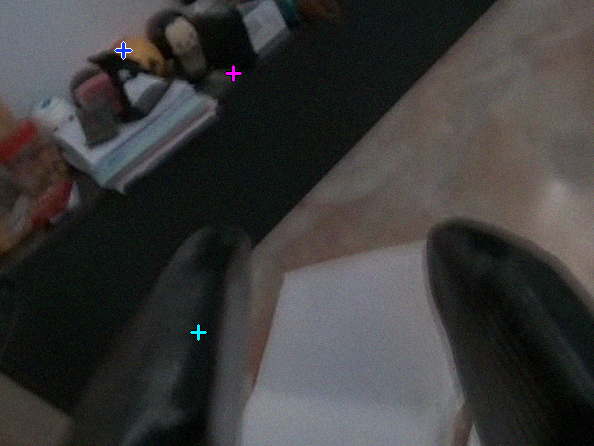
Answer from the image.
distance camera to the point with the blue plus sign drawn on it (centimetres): 110.9
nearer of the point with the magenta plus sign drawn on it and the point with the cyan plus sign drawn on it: point with the cyan plus sign drawn on it
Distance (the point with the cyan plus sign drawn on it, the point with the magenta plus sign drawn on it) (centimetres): 93.9
